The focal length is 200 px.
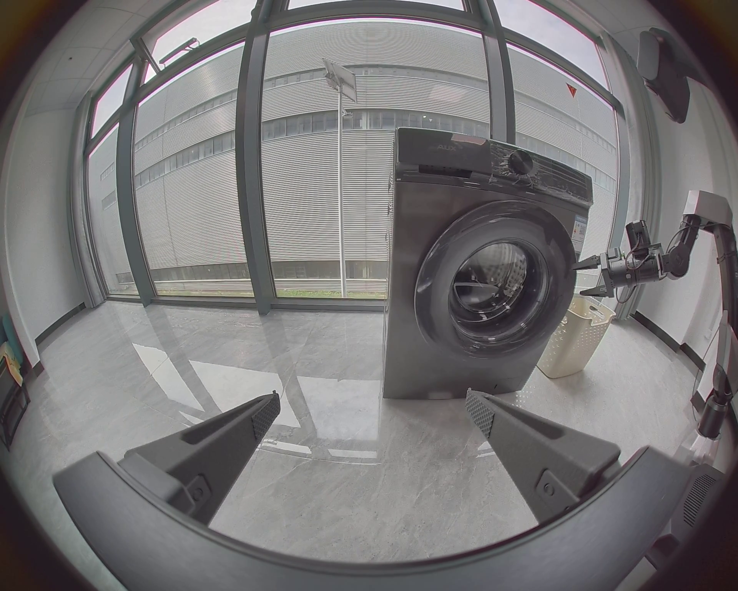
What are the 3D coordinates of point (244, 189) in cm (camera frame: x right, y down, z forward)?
(-68.7, -58.7, 93.3)

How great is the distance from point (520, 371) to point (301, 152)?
59.62 inches

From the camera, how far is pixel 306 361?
0.89 metres

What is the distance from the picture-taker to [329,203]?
111.6 centimetres

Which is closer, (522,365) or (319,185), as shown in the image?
(522,365)

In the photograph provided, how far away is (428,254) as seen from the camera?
0.45 metres

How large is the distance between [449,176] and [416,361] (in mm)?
514

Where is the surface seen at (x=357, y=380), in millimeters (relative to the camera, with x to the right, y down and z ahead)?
(-42, 360, 790)

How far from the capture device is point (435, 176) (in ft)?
1.23

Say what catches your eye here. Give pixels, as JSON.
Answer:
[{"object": "white wall", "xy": [692, 153]}]

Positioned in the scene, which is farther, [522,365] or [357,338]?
[357,338]

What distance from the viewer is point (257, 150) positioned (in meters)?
0.94

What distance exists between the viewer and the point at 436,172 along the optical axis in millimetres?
371

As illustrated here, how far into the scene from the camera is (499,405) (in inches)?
2.83

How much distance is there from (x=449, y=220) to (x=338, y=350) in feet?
2.56

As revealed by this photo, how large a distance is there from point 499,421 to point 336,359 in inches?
35.55

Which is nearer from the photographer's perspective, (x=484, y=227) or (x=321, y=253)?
(x=484, y=227)

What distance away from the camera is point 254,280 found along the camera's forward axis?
1165 mm
